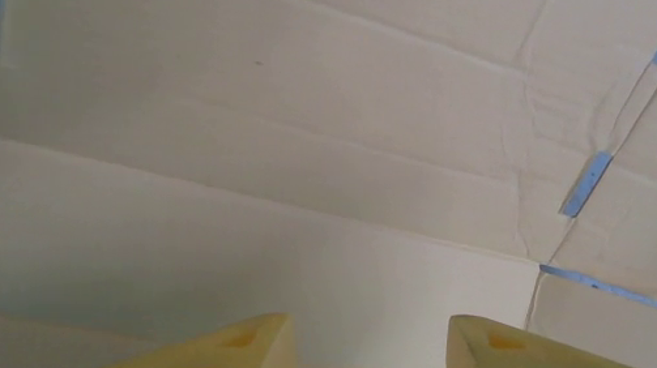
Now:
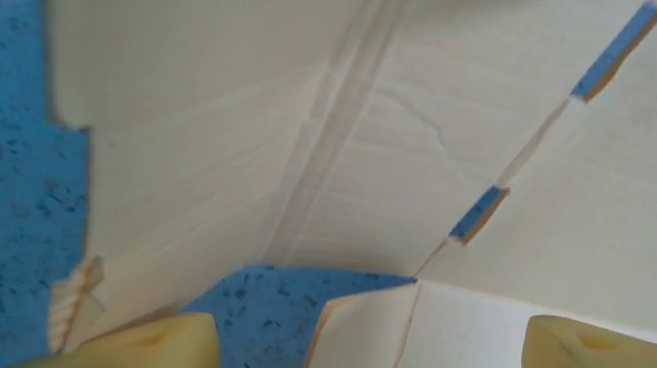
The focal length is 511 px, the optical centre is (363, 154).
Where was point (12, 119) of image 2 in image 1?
out of view
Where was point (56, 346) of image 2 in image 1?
moved
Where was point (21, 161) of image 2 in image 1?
out of view
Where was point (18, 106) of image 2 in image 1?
out of view
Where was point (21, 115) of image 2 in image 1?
out of view
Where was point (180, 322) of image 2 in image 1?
on the gripper
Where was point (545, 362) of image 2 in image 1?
on the gripper
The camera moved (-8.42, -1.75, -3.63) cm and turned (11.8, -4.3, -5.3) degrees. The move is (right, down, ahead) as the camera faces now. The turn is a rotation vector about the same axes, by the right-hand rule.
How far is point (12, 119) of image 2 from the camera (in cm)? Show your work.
Same point in image 1: out of view, so can't triangulate
Depth by eye ≈ 14.9 cm
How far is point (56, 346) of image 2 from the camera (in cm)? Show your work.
Same point in image 1: it moved, so can't triangulate
Depth by eye ≈ 7.5 cm
